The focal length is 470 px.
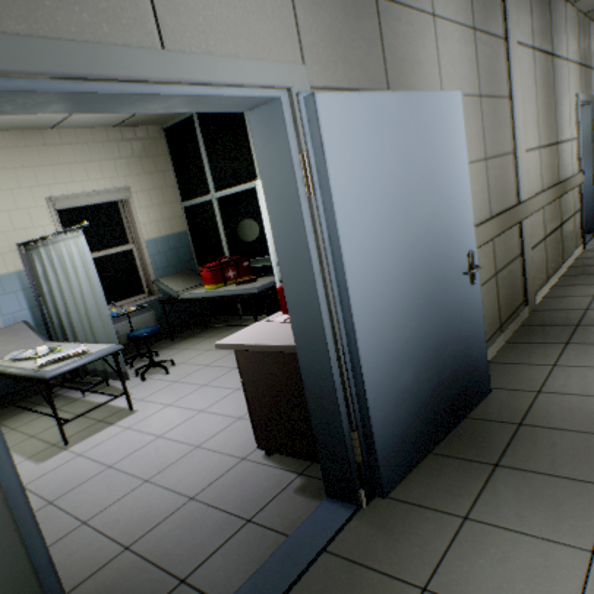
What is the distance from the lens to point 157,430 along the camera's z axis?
3.93 meters

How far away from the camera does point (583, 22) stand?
25.9 feet

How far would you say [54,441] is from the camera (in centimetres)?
411

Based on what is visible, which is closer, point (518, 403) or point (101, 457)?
point (518, 403)

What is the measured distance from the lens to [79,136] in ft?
21.4

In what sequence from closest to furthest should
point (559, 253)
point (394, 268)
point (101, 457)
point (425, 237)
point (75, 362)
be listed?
point (394, 268) < point (425, 237) < point (101, 457) < point (75, 362) < point (559, 253)

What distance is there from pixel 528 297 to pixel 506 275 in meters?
0.71

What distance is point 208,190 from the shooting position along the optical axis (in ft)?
24.6

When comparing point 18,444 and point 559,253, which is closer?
point 18,444

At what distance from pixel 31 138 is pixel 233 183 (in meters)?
2.79

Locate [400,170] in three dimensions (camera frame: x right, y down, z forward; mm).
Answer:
(519, -647, 2618)

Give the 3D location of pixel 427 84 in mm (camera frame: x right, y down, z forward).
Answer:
(821, -1363, 3326)

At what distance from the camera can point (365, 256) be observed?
2375 mm

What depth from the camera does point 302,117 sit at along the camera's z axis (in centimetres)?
214

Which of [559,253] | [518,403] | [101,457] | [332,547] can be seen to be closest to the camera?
[332,547]

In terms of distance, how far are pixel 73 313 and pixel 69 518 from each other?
2901 millimetres

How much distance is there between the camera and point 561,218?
6622mm

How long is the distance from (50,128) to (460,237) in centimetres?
559

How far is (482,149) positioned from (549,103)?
104 inches

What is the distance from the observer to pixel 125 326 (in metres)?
6.75

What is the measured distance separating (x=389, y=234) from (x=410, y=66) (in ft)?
4.08

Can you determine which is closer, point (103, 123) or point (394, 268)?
point (394, 268)

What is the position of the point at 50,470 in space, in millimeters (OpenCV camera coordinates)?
(-2035, 1431, 3524)
